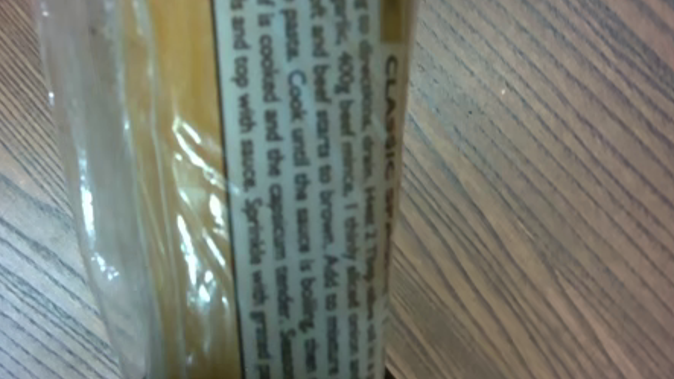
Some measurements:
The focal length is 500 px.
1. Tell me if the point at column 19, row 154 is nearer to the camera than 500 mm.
Yes
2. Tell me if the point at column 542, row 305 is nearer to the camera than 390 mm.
Yes
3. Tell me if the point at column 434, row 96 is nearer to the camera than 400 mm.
Yes
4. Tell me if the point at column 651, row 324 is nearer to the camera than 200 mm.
No
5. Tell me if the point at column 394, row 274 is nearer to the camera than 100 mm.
No
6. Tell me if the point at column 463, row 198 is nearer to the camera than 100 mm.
No
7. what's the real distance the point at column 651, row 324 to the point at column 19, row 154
Straight line: 320 mm.
